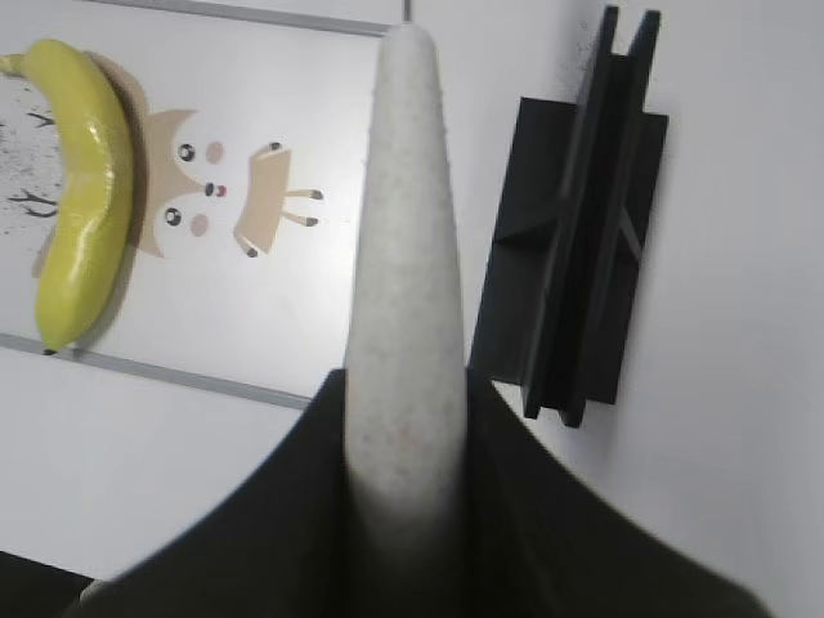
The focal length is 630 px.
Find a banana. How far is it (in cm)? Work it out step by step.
Location: (84, 256)
Edge pixels: (56, 40), (96, 318)
Size in pixels = sqrt((96 - 56)^2 + (318 - 40)^2) = 281 px
True size: about 15.8 cm
Distance = focal length * true size / size in pixels = 630 * 15.8 / 281 = 35.4 cm
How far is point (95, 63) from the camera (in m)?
0.38
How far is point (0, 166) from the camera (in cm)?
38.8
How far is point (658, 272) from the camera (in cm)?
33.4
